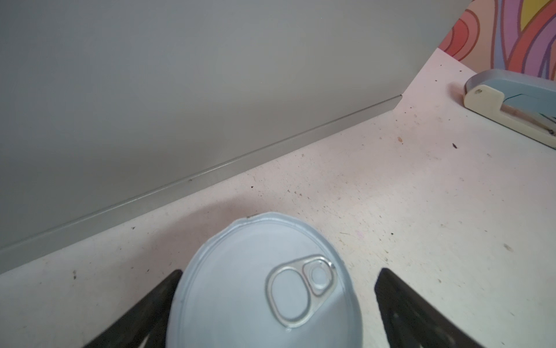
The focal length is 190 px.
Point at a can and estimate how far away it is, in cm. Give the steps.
Pixel: (265, 289)
Edges: (180, 280), (350, 279)
Span in the image = sqrt((350 - 180)**2 + (280 - 279)**2) = 170 px
True span ~ 7.3 cm
Depth = focal length * true span / span in the image = 190 * 7.3 / 170 = 8.2 cm
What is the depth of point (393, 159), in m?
0.220
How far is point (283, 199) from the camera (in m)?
0.170
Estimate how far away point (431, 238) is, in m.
0.176
